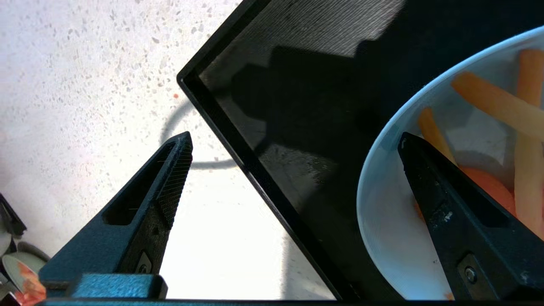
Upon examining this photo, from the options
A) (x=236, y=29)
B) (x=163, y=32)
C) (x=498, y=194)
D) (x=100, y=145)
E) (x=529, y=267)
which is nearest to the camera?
(x=529, y=267)

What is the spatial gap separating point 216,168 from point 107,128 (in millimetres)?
121

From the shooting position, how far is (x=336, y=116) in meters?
0.149

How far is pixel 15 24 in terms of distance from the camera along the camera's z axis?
24.7 centimetres

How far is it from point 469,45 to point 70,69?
293 mm

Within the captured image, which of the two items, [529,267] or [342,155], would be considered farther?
[342,155]

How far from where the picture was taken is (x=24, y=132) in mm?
326

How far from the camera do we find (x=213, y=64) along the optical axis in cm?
16.8

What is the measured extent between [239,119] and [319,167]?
59mm

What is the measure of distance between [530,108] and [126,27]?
0.768 feet

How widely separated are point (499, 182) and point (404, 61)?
0.229 feet

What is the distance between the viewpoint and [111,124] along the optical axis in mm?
253

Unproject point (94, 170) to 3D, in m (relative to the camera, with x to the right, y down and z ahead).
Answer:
(-0.193, 0.014, 0.298)

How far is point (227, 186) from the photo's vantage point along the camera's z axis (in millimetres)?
225

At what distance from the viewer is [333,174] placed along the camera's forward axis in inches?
6.52

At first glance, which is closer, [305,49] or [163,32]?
[305,49]

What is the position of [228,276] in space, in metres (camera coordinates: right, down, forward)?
(-0.045, 0.121, 0.281)

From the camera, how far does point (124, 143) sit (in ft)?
0.842

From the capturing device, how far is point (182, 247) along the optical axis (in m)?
0.292

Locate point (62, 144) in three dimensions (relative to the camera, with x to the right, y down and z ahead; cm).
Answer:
(-23.2, -1.5, 30.4)

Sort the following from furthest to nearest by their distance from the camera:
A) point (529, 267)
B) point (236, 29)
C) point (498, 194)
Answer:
1. point (236, 29)
2. point (498, 194)
3. point (529, 267)

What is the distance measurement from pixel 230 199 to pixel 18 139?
307mm

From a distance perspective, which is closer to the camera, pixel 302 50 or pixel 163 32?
pixel 302 50
